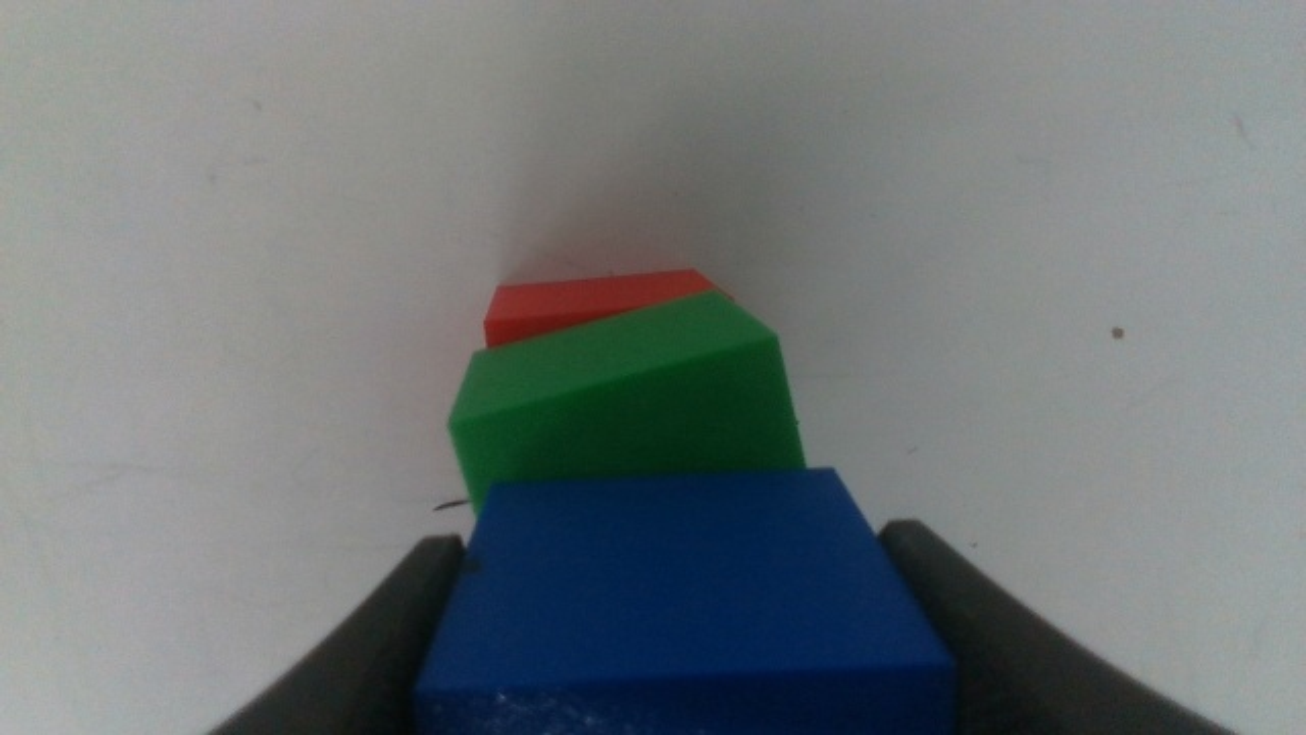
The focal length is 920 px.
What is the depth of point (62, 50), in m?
0.200
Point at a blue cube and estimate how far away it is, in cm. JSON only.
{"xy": [684, 593], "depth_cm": 9.8}
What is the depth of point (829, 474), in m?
0.134
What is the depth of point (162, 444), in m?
0.219
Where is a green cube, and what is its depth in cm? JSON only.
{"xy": [621, 409], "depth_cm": 13.1}
